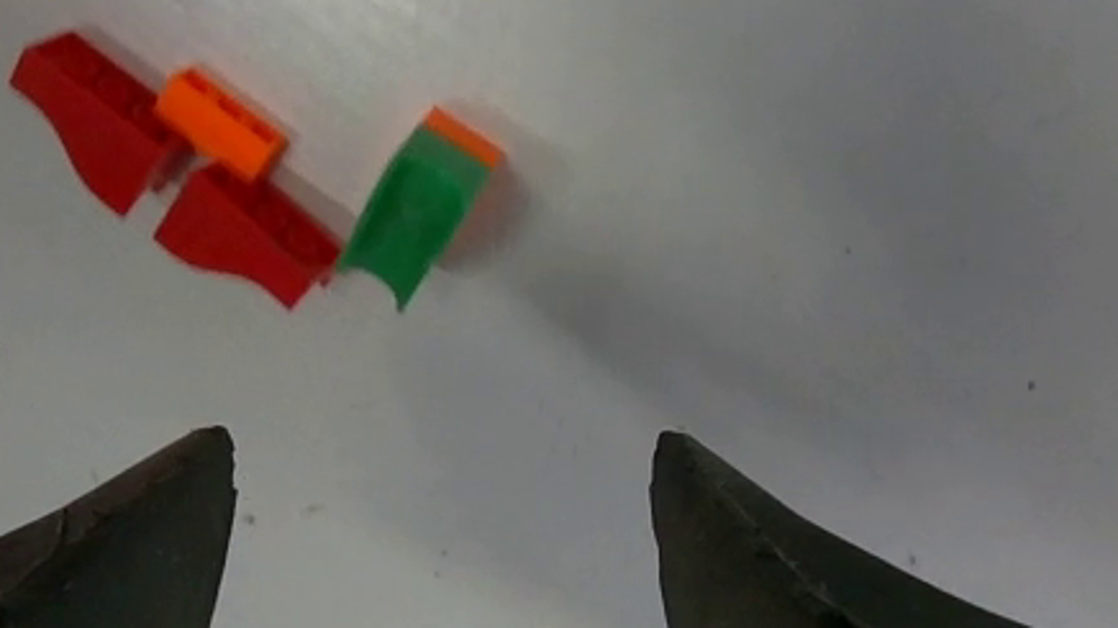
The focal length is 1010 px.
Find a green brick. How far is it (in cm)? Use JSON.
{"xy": [416, 224], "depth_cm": 18.1}
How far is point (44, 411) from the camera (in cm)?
24.9
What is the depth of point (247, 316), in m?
0.224
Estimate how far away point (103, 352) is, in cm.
23.7
